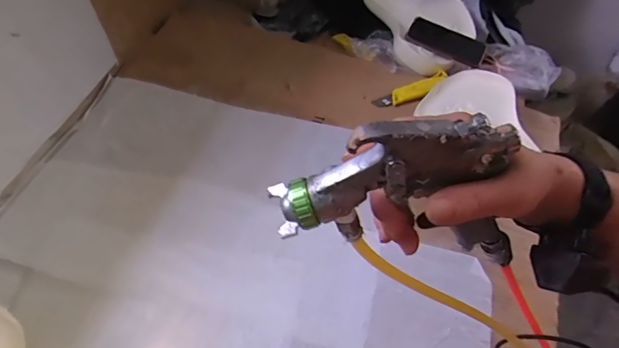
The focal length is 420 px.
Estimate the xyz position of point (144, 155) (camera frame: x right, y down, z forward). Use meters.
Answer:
(-0.288, -0.032, 0.728)

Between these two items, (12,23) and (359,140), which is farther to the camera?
(12,23)

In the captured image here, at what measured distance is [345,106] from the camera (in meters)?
0.818

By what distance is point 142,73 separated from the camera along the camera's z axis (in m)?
0.870

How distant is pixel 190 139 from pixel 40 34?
27.4 centimetres

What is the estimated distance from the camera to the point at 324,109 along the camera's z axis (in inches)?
32.18

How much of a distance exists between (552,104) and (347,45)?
987 millimetres

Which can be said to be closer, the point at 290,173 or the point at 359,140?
the point at 359,140

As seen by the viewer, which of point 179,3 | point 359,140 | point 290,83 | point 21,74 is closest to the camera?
point 359,140

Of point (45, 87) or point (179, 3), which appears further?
point (179, 3)

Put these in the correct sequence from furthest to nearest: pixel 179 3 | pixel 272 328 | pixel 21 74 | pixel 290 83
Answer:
pixel 179 3
pixel 290 83
pixel 21 74
pixel 272 328

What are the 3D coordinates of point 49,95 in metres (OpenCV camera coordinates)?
(-0.434, -0.131, 0.695)

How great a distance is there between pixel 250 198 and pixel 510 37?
716 millimetres

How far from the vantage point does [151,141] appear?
739mm

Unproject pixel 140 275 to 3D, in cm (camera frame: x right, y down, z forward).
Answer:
(-24.7, 14.9, 60.8)

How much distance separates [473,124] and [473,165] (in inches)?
1.07

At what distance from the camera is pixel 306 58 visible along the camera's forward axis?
83.0 cm

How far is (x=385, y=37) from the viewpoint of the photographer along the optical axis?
0.925m

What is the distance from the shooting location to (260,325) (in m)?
0.583

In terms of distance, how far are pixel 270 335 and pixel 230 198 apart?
0.233 m

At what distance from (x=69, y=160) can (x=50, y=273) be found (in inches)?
8.16

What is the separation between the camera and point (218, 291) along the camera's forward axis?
60.8 cm

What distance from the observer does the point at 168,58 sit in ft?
2.823
